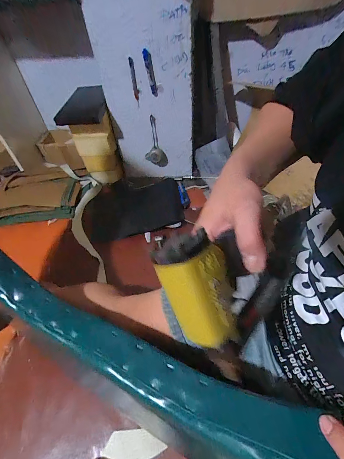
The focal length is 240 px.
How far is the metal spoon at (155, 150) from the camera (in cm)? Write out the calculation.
Edge pixels: (154, 117), (149, 161)
Actual size across the line of sight ~ 18.7 cm
Size in the image = sqrt((154 - 149)**2 + (161 - 117)**2) = 44 px
Depth = focal length * actual size / size in the image = 240 * 18.7 / 44 = 102.0 cm
